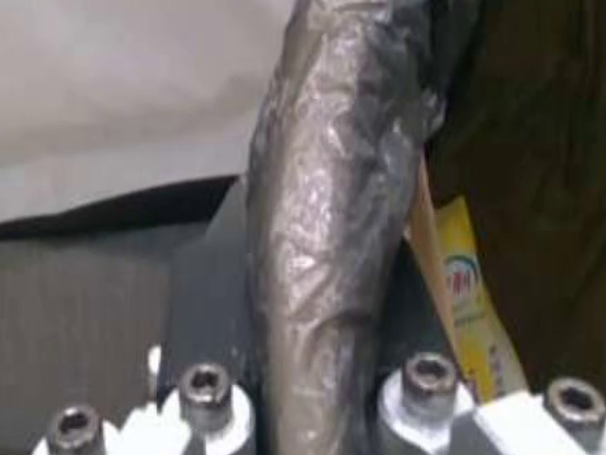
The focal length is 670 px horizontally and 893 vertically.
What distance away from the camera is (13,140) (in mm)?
305

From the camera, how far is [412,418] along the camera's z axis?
0.10 m

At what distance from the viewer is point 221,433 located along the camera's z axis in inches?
3.83

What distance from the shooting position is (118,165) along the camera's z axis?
0.34 metres

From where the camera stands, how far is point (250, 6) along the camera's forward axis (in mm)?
298

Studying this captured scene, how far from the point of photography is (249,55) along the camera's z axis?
0.32 m

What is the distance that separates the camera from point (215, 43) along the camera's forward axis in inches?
12.00

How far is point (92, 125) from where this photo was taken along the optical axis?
0.32 metres
